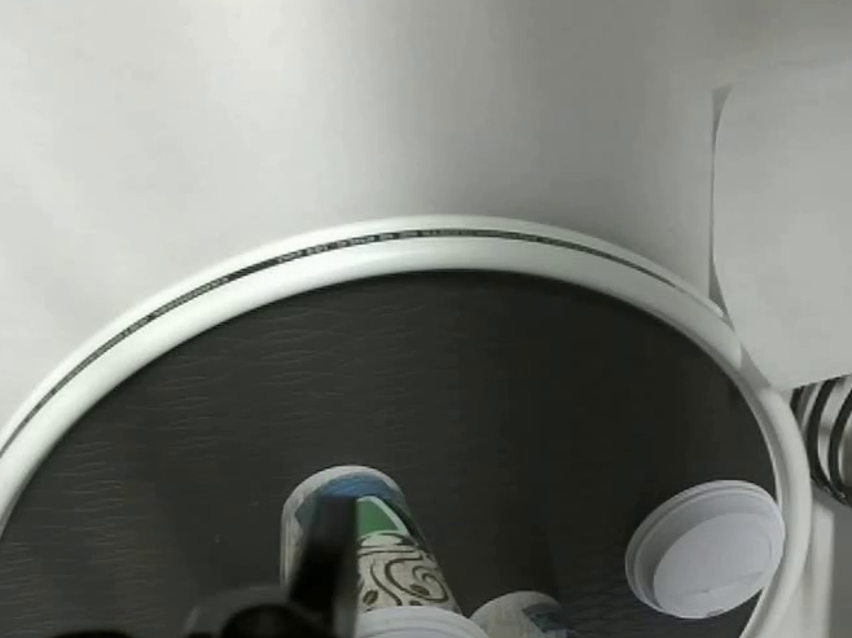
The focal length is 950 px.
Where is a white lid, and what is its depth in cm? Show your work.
Position in the image: (705, 549)
Opposite edges: (632, 588), (780, 514)
Apparent span = sqrt((780 - 632)**2 + (588 - 514)**2) = 165 px
Real span ~ 8.8 cm
Depth = focal length * real span / apparent span = 950 * 8.8 / 165 = 50.7 cm
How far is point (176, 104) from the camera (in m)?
0.340
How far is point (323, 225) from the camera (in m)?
0.379
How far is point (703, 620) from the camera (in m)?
0.560
